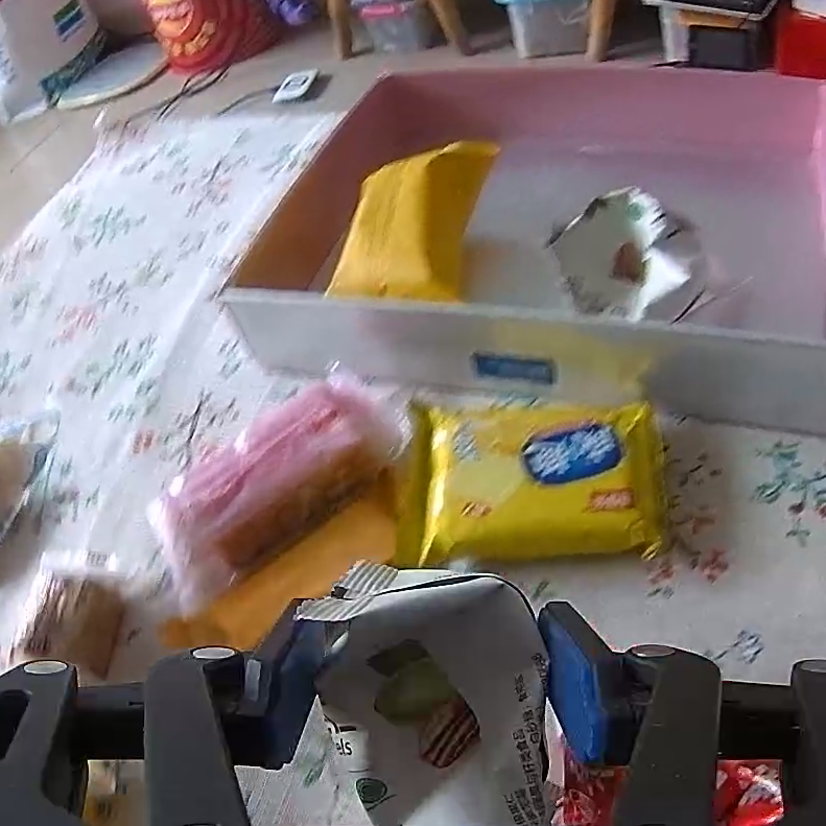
the yellow waffle packet at pixel (544,479) breadth: 0.053m.
the yellow waffle packet at pixel (544,479) z distance from camera: 0.248m.
the yellow waffle packet at pixel (544,479) length: 0.087m.
